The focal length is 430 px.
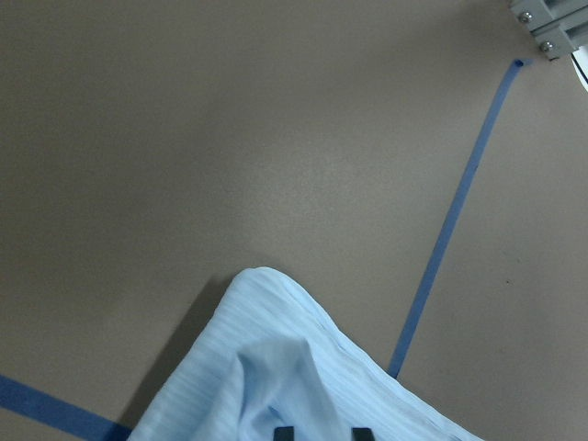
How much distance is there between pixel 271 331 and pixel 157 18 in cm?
15.7

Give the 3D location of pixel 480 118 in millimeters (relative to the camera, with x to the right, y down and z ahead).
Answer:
(136, -76, 314)

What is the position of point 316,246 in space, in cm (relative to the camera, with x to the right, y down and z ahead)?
(1.2, 1.3, 23.6)

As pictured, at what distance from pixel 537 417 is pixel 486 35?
0.294 meters

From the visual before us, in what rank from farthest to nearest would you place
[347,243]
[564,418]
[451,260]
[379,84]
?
[564,418] > [451,260] > [379,84] > [347,243]

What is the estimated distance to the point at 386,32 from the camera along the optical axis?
27.3 cm

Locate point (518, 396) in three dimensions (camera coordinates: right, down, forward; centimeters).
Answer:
(16.5, 12.8, 31.4)

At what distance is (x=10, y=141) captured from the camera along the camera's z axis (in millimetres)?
168

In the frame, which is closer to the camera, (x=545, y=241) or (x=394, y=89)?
(x=394, y=89)

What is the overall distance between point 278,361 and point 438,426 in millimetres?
136

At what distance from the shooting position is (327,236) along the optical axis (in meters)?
0.240

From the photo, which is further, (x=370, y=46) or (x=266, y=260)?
(x=370, y=46)

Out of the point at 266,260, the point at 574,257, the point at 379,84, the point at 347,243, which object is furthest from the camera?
the point at 574,257

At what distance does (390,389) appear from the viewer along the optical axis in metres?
0.248

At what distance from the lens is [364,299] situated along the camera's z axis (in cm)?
25.0

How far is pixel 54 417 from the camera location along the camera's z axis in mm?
168

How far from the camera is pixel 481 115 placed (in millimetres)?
315

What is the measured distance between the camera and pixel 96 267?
0.589 ft

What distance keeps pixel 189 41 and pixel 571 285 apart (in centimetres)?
35.2

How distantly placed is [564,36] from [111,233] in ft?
1.167

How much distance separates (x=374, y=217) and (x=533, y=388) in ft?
0.646

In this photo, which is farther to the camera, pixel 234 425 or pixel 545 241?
pixel 545 241

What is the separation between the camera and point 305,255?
0.232 metres
